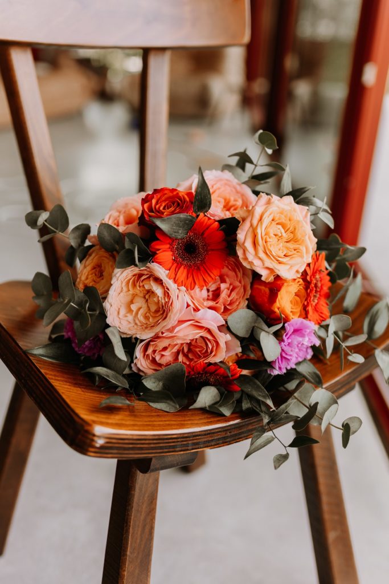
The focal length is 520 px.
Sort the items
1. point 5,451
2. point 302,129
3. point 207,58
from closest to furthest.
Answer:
point 5,451 < point 302,129 < point 207,58

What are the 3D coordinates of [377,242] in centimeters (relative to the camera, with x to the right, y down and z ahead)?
(73, -20, 208)

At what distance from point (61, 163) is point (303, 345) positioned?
10.5ft

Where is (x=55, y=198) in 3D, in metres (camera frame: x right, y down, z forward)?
(-0.21, -0.14, 0.78)

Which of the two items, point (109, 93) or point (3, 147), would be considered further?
point (109, 93)

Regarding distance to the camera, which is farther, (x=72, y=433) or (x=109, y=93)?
(x=109, y=93)

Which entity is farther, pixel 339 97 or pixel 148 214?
pixel 339 97

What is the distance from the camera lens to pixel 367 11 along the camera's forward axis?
166 cm

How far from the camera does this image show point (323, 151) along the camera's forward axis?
2379mm

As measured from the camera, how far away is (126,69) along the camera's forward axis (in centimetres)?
550

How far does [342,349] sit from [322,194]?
6.27 ft

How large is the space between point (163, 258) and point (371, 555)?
0.79 meters

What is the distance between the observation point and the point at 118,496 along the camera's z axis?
0.61 metres

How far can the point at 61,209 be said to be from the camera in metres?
0.65

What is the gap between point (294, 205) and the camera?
59 cm

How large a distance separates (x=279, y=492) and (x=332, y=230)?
1.17 m

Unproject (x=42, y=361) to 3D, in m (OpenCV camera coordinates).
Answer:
(-0.18, 0.08, 0.61)

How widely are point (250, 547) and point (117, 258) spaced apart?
708 millimetres

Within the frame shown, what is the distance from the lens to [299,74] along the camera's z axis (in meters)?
2.88

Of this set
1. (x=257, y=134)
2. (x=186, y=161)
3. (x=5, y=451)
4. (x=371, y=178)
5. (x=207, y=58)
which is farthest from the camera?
(x=207, y=58)

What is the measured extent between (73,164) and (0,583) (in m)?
2.97

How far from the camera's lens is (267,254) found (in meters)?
0.55

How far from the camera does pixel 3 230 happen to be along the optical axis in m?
2.44
